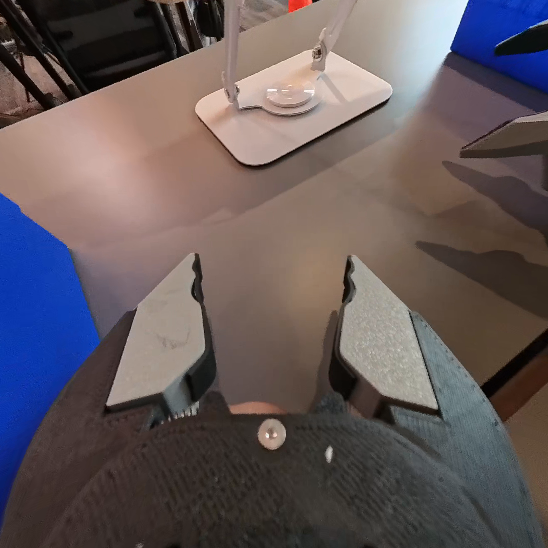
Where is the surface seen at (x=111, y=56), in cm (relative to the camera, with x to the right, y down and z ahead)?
(-74.0, -98.9, 104.5)

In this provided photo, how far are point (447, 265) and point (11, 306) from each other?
11.55 inches

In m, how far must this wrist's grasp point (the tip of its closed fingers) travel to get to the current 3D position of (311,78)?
0.301

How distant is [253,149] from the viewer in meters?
0.269

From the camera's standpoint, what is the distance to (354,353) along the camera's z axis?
0.072 metres

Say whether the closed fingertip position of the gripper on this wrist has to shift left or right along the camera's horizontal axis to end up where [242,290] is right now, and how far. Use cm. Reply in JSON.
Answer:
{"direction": "left", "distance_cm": 2.7}

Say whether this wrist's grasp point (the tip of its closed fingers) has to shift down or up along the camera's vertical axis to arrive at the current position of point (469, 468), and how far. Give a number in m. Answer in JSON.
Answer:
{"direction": "down", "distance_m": 0.056}

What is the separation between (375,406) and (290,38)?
0.531 m

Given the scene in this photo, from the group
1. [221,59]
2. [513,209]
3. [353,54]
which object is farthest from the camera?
[221,59]

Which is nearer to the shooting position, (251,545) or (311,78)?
(251,545)

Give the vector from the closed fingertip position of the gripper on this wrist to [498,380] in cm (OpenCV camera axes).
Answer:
(15.2, 8.7, 0.3)

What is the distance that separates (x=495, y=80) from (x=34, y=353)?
520 millimetres

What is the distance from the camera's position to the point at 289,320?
18.4 cm

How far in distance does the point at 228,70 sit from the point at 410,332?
1.020ft

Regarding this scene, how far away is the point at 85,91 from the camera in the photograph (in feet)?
3.517

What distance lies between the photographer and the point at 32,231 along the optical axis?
18.6 cm

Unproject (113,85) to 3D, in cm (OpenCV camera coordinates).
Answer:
(-25.3, -29.8, 36.3)

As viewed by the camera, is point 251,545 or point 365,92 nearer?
point 251,545

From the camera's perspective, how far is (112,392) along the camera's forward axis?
0.201 feet

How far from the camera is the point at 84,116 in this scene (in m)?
0.333

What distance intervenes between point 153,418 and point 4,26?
13.752ft

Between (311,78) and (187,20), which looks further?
(187,20)

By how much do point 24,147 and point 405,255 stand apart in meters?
0.493

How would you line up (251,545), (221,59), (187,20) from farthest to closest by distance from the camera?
(187,20)
(221,59)
(251,545)

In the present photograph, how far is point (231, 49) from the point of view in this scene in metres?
0.223

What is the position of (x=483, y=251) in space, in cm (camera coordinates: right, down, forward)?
(17.8, -1.9, 19.5)

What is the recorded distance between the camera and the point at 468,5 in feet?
0.925
